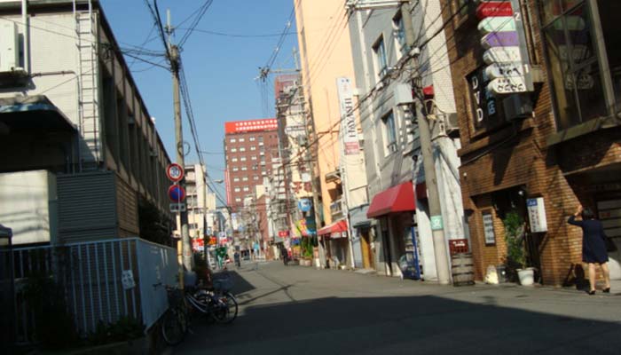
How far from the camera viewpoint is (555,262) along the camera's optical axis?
43.8ft

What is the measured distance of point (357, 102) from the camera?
31016 mm

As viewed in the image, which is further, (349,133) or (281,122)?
(281,122)

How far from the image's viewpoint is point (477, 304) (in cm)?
1177

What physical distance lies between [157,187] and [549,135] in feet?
89.1

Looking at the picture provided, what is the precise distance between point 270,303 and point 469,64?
937cm

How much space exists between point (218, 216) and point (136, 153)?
1990 inches

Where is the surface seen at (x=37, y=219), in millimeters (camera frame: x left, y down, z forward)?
(5997, 926, 12484)

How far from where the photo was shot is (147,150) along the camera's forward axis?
3195 cm

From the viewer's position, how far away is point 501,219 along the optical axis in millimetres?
16281

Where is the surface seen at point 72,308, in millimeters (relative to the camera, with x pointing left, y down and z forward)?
(3883, 2133, 9258)

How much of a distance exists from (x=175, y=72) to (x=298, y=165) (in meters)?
39.2

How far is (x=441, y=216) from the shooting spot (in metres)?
17.4

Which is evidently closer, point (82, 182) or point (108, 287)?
point (108, 287)

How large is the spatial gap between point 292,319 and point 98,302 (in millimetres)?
4696

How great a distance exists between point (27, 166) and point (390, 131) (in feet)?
48.9

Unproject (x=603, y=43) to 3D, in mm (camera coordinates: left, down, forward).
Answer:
(-5958, -2713, 11539)

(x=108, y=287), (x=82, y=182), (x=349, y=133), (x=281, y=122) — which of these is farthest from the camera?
(x=281, y=122)

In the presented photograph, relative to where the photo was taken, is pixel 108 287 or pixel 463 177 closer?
pixel 108 287

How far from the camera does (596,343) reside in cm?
682

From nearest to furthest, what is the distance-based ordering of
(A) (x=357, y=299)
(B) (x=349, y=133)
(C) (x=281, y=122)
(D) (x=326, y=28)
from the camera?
(A) (x=357, y=299), (B) (x=349, y=133), (D) (x=326, y=28), (C) (x=281, y=122)

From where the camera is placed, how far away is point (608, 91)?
1143cm

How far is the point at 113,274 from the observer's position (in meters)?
9.48
